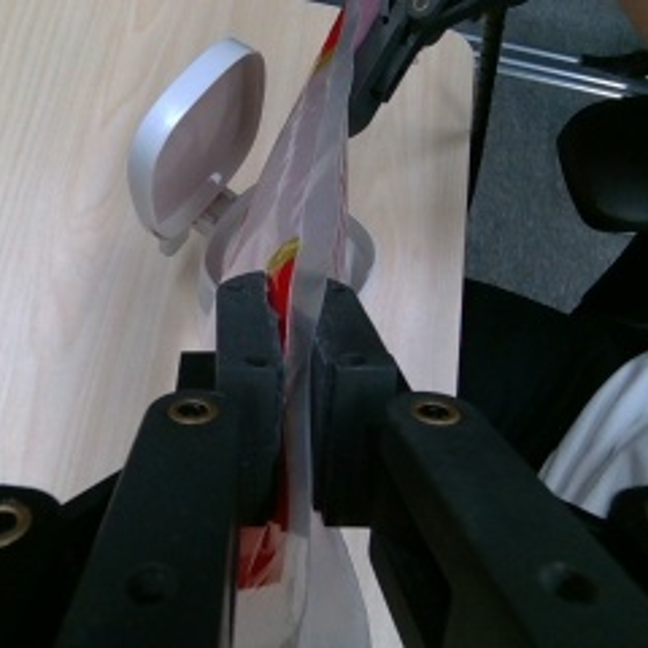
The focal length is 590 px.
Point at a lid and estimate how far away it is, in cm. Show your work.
Pixel: (198, 133)
Endpoints: (156, 235), (233, 39)
Size in pixels = sqrt((233 - 156)**2 + (235 - 39)**2) = 211 px
Actual size ~ 8.1 cm
Depth = focal length * actual size / size in pixels = 590 * 8.1 / 211 = 22.6 cm
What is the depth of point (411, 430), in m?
0.072
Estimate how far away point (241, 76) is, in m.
0.220
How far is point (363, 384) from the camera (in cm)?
8.3
